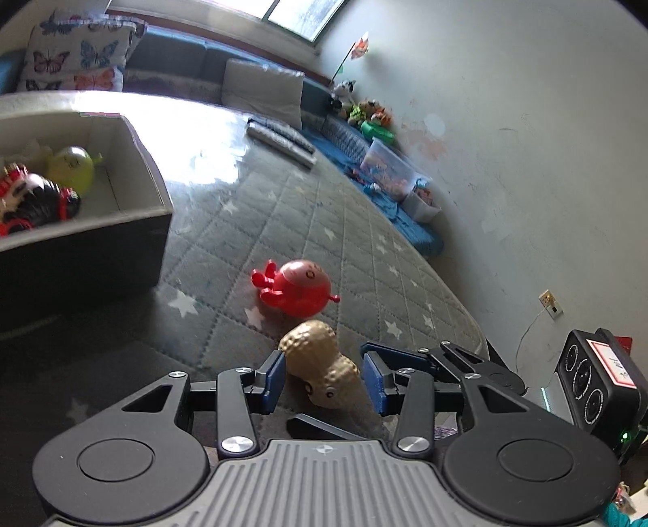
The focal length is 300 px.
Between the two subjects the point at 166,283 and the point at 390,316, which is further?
the point at 390,316

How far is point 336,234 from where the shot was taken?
42.5 centimetres

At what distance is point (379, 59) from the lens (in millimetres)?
2000

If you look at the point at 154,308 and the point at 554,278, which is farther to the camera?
the point at 554,278

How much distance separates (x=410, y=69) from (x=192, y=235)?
2412mm

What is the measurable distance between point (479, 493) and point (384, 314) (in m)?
0.315

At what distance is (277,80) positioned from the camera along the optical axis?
1.654m

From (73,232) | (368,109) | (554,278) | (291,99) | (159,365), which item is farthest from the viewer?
(368,109)

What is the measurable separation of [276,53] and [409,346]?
9.605ft

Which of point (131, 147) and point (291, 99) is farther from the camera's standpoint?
point (291, 99)

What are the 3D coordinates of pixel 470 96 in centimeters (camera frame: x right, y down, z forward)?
(100.9, -130.9, 163.1)

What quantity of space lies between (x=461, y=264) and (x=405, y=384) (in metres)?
2.007

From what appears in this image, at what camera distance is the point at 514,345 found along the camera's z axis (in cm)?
170.6

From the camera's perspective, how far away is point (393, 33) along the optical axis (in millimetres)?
1855

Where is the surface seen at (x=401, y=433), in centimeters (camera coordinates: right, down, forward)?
(1.8, 3.7, 6.6)

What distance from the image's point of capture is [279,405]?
0.660 ft

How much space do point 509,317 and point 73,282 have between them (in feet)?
6.874

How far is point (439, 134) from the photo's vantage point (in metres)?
1.851

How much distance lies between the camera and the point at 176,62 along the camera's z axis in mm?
1262

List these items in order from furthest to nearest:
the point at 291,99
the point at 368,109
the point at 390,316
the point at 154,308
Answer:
1. the point at 368,109
2. the point at 291,99
3. the point at 390,316
4. the point at 154,308

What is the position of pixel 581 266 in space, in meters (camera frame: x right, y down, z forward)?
(1.566, -0.103, 1.353)

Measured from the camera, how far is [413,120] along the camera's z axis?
6.408ft

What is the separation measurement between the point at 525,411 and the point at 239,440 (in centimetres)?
7.7
